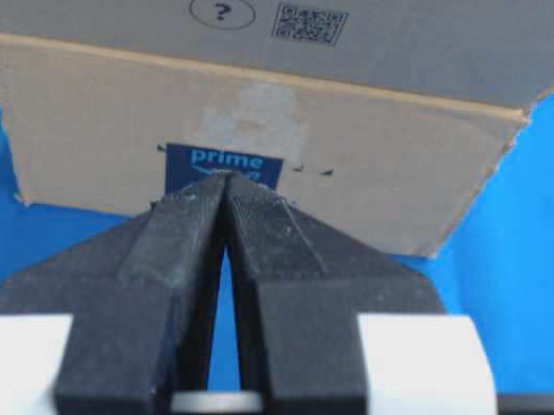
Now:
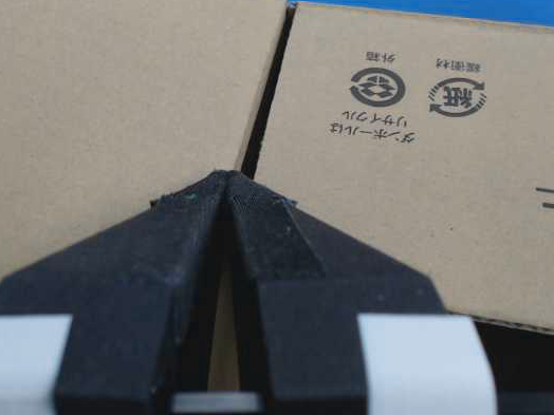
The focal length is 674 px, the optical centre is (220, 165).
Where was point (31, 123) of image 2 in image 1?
out of view
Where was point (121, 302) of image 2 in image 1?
on the gripper
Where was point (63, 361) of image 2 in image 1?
on the gripper
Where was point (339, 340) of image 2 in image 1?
on the gripper
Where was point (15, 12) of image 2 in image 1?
out of view
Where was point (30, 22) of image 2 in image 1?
out of view
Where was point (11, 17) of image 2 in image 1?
out of view
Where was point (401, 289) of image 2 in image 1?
on the gripper
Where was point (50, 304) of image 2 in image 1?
on the gripper
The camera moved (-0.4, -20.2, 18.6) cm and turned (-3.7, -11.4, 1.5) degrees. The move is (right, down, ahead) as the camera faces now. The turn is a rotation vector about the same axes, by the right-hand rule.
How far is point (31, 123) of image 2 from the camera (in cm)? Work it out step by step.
In image 1: out of view, so can't triangulate
Depth ≈ 15.6 cm
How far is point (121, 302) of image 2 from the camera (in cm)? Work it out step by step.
In image 1: it moves with the camera, so can't triangulate
Depth ≈ 7.2 cm
